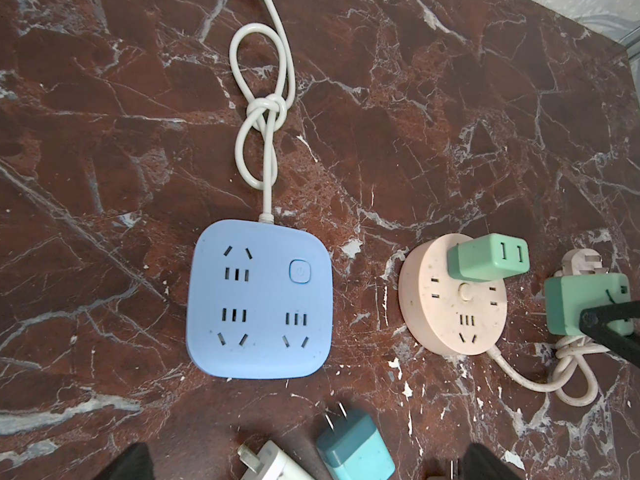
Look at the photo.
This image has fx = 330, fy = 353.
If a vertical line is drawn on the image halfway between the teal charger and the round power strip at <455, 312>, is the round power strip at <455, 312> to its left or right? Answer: Right.
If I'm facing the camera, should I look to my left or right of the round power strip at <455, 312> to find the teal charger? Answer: Right.
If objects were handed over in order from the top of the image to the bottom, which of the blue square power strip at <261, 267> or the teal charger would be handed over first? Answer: The blue square power strip.
